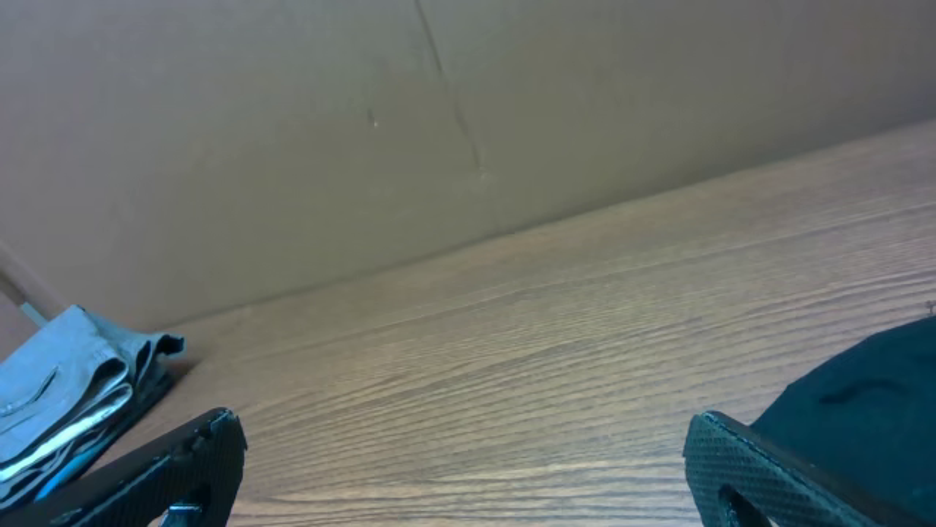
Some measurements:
Tell me the along-axis distance from the gripper's tips to the black fabric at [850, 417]. Answer in metres. Digits only.
0.122
Camera view: the black fabric left or right of the gripper?
right
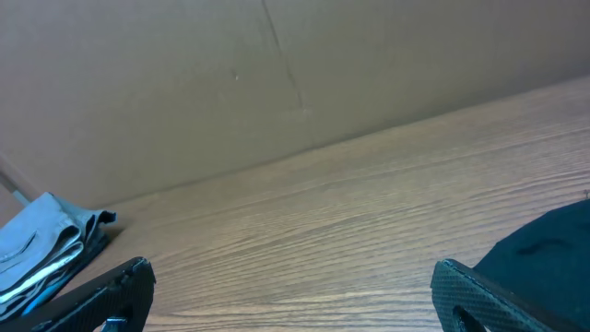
Tell me the along-axis distance from the gripper's tips to the black fabric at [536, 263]. Answer in metres. Digits only.
0.122
Camera view: the black fabric left or right of the gripper?
right
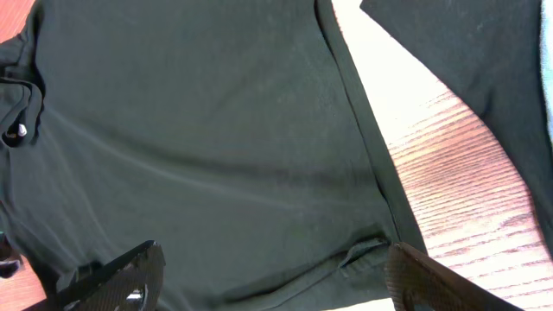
Tell me the along-axis distance from the gripper's tips to the black cloth at [200, 147]. Answer in metres. Digits only.
0.185
Camera view: the black cloth at [200, 147] left or right of the gripper?
left
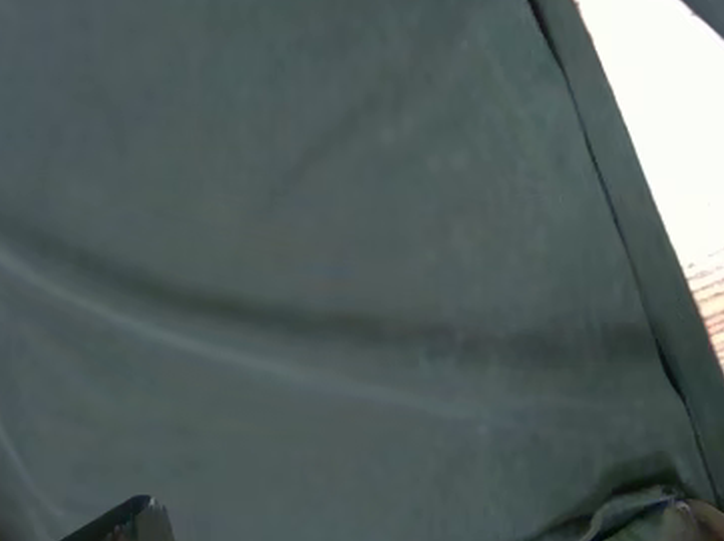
Tell me the along-axis distance from the gripper's tips to the black garment at [251, 277]. Answer in metres. Digits only.
0.186
Camera view: the black garment at [251, 277] left or right of the gripper?
left
